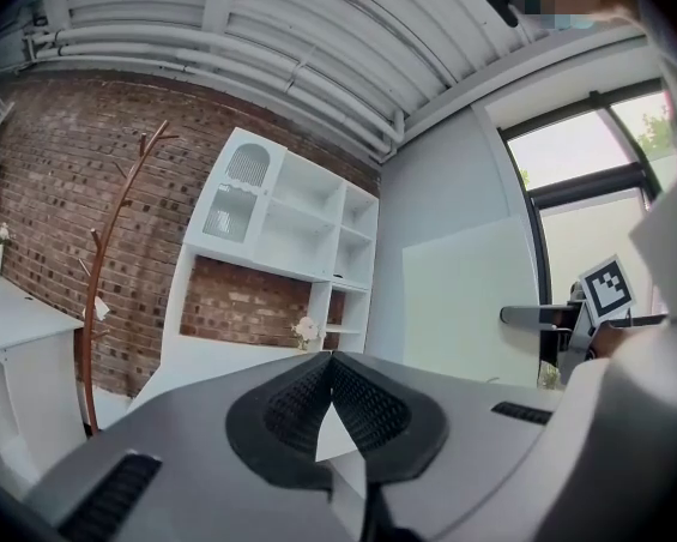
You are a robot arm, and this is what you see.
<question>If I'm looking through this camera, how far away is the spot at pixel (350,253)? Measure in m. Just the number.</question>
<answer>1.300</answer>
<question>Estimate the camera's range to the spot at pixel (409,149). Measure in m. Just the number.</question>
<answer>1.457</answer>
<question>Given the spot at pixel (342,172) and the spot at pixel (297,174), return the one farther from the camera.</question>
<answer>spot at pixel (342,172)</answer>
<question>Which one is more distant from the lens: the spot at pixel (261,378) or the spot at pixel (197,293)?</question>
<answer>spot at pixel (197,293)</answer>
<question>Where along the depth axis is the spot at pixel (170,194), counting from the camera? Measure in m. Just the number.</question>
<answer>0.756</answer>
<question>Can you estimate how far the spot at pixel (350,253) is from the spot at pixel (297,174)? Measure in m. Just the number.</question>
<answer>0.645</answer>
